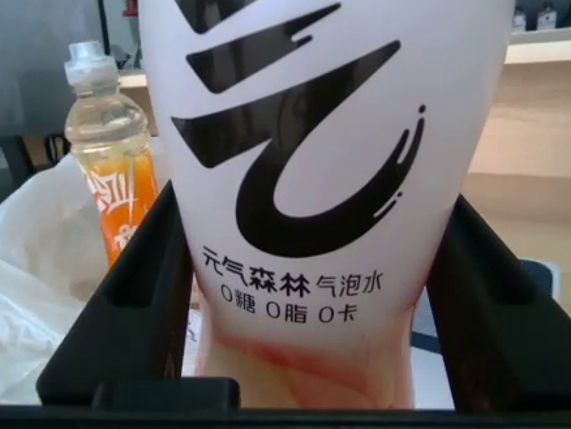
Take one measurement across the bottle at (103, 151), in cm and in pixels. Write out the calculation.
Real size ~ 6.0 cm
Edge pixels: (78, 160), (149, 135)
Apparent size = sqrt((149 - 78)**2 + (160 - 135)**2) = 75 px
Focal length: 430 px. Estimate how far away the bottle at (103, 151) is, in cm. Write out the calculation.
Depth = focal length * real size / apparent size = 430 * 6.0 / 75 = 34.4 cm
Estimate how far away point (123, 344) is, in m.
0.072
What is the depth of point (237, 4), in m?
0.060
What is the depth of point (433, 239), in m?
0.088
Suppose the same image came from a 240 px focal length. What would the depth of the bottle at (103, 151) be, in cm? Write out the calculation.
Depth = focal length * real size / apparent size = 240 * 6.0 / 75 = 19.2 cm
